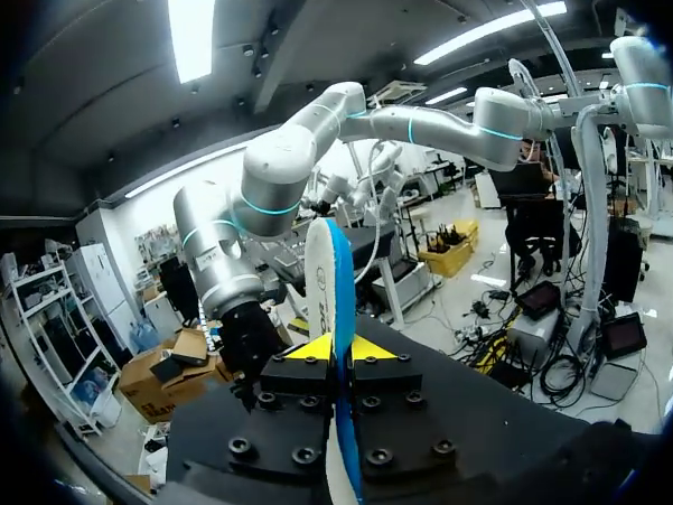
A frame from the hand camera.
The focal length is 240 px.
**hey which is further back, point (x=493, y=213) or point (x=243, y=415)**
point (x=493, y=213)

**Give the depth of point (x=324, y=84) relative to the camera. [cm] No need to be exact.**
399

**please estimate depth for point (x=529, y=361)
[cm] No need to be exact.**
75

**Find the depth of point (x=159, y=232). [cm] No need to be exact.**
369

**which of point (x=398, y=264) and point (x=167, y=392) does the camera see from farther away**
point (x=398, y=264)

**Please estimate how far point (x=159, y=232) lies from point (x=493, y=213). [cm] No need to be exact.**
601

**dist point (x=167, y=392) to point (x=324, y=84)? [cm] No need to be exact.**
530

